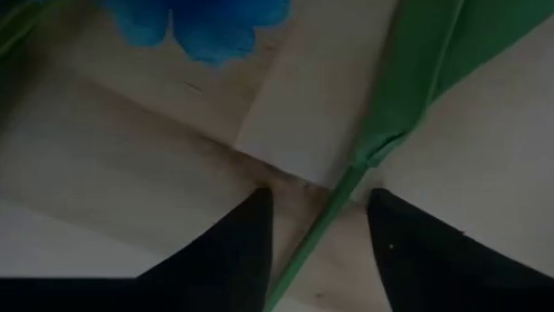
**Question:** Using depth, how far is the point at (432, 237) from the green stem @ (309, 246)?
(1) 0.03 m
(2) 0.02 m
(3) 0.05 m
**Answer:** 3

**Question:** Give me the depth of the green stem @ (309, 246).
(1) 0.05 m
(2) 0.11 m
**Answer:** 2

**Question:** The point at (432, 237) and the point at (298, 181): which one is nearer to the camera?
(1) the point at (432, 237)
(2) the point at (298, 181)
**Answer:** 1

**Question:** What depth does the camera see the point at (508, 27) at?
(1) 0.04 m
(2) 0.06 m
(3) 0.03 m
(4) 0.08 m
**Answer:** 4

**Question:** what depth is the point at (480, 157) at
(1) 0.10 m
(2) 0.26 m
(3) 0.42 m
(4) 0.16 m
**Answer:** 1

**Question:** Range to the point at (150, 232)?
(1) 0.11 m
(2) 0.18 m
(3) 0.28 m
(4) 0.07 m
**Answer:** 1

